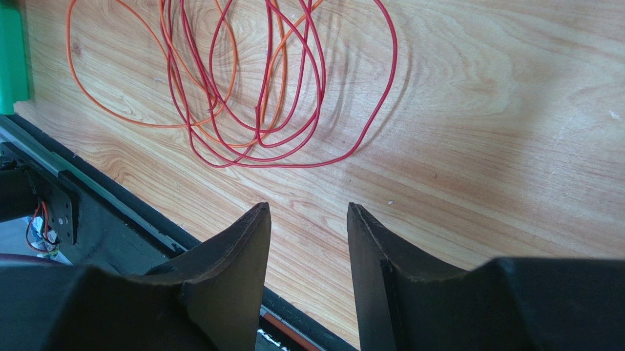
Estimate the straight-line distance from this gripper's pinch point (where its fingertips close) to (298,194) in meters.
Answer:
0.052

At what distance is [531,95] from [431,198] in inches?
2.41

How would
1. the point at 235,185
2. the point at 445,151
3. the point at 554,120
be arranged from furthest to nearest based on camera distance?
the point at 235,185
the point at 445,151
the point at 554,120

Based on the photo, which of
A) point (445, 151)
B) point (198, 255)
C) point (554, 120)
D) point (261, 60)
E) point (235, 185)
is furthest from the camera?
point (235, 185)

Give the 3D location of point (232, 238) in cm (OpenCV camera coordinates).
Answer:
(-2.4, 2.0, 9.7)

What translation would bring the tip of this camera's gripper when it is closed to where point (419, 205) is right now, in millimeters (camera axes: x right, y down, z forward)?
(58, -1, 12)

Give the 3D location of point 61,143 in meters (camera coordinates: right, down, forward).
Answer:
(-0.292, -0.037, 0.367)

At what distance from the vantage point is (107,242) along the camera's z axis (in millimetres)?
353

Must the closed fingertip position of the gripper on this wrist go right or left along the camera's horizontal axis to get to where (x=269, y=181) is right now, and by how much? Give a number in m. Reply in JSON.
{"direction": "left", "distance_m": 0.025}

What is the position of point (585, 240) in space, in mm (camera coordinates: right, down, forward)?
(114, 27, 128)

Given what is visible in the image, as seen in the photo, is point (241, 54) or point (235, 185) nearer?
point (241, 54)

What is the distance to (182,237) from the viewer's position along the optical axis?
0.294 metres

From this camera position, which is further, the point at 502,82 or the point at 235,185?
the point at 235,185

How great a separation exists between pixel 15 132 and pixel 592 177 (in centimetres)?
62.6

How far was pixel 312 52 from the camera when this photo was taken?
6.90 inches

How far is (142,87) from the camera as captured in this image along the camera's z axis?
0.863 feet

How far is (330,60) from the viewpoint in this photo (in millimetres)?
171

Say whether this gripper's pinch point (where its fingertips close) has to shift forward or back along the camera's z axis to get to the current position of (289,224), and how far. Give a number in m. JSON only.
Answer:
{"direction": "forward", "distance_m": 0.060}

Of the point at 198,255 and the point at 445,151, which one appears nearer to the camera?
the point at 198,255

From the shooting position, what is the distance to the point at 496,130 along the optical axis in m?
0.137

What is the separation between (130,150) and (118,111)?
3.8 centimetres

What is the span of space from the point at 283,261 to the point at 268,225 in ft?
0.287

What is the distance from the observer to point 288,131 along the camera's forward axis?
0.195 metres

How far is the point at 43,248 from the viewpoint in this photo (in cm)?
44.3

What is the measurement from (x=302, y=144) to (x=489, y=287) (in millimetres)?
157

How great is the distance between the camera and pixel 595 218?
125 millimetres

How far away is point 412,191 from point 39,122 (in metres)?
0.454
